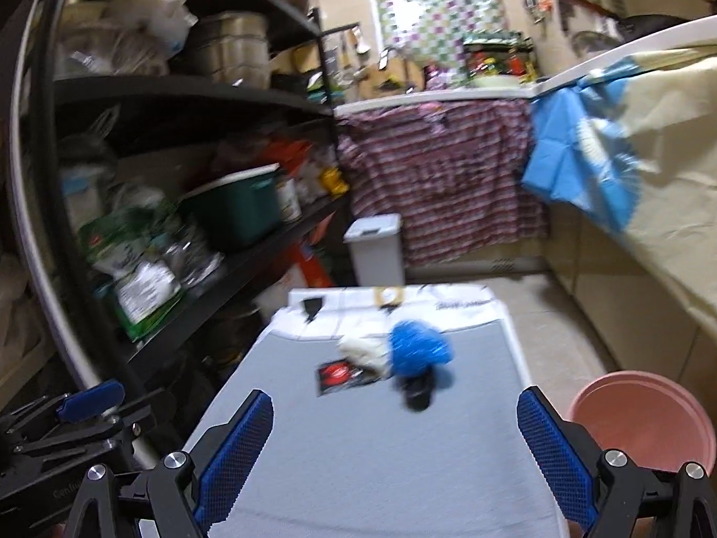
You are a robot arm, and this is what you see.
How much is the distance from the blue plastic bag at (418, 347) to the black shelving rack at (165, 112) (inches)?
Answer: approx 24.6 inches
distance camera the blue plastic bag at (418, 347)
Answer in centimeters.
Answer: 41.4 centimeters, roughly.
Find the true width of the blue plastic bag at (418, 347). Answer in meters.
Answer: 0.078 meters wide.
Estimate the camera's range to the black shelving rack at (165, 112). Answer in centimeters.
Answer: About 40.5 centimeters from the camera.
